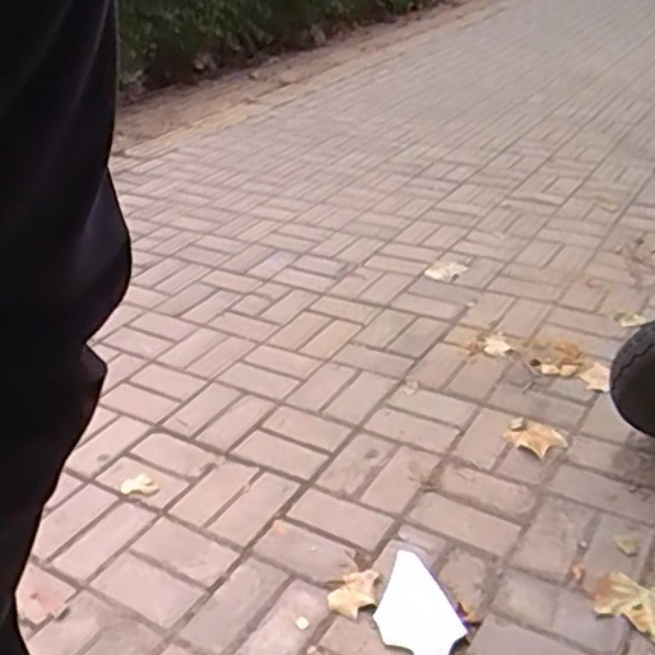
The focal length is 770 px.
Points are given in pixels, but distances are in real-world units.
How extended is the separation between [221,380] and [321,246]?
84.3cm

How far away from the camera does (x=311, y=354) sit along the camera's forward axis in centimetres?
203.1

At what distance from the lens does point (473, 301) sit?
2.211 metres

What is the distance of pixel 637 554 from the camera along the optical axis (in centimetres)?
135.4

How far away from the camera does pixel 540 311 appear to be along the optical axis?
2.279 metres

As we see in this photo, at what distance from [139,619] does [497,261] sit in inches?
65.80

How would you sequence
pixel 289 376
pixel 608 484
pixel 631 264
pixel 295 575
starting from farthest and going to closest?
pixel 631 264 > pixel 289 376 > pixel 608 484 > pixel 295 575

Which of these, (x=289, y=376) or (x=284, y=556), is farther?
(x=289, y=376)

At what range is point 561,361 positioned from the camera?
6.325 feet

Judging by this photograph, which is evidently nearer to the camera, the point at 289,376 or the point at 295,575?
the point at 295,575

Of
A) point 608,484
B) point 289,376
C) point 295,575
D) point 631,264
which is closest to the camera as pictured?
point 295,575

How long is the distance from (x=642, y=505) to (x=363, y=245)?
1.562m

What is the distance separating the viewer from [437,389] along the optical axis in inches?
73.11

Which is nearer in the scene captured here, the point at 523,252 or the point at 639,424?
the point at 639,424

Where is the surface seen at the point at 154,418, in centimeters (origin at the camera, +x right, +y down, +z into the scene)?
(-42.1, 22.2, 186.5)

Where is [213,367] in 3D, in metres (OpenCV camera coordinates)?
(-0.301, 0.106, 2.020)

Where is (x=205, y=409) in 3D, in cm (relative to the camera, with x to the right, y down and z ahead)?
(-29.7, 20.1, 187.0)

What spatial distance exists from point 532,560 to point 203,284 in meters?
1.476

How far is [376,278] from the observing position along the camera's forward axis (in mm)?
2465

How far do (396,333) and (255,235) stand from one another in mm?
1016

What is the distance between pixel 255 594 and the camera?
1297mm

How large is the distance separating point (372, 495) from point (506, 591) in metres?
0.327

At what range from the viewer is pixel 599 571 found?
1.315 m
